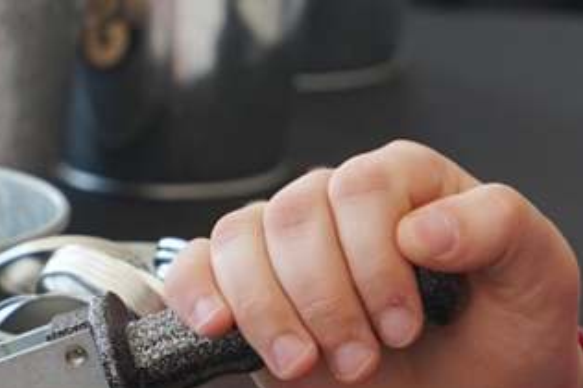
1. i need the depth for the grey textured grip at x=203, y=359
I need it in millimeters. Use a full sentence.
In camera coordinates, the grey textured grip at x=203, y=359 has a depth of 1176 mm.
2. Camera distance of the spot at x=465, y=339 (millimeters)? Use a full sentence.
The z-distance from the camera to the spot at x=465, y=339 is 1379 mm.
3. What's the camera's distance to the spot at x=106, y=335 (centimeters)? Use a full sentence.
Along the camera's viewing axis, the spot at x=106, y=335 is 114.4 cm out.
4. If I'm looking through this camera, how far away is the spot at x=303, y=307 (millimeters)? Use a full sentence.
Relative to the camera, the spot at x=303, y=307 sits at a depth of 1238 mm.
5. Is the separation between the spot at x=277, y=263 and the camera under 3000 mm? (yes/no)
yes
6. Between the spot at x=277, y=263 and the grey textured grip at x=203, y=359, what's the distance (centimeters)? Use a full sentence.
The Euclidean distance from the spot at x=277, y=263 to the grey textured grip at x=203, y=359 measures 8.6 cm.
